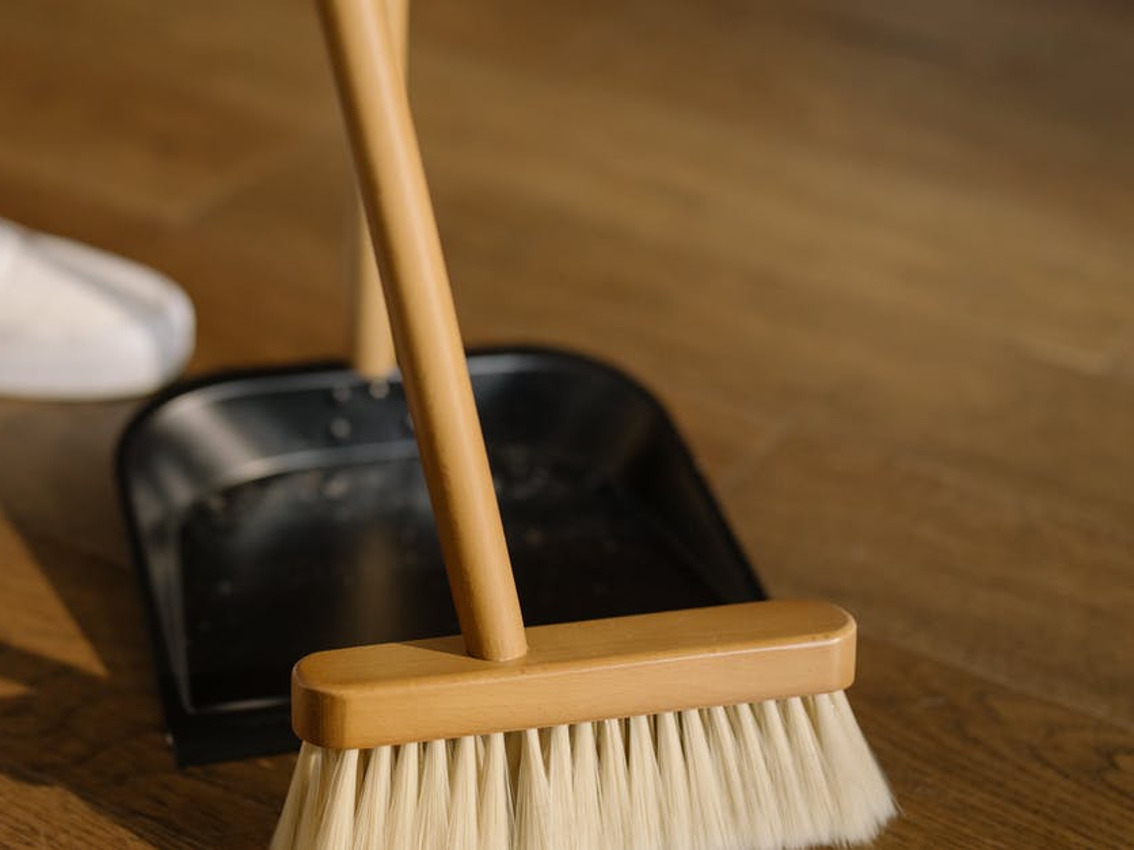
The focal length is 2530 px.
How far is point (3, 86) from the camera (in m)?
1.42
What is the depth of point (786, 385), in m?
1.18
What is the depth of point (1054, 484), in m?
1.11
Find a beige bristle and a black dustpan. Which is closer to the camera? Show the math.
Beige bristle: pixel (604, 785), depth ≈ 87.6 cm
Black dustpan: pixel (361, 534), depth ≈ 106.6 cm
Depths: 87.6 < 106.6
Closer: beige bristle
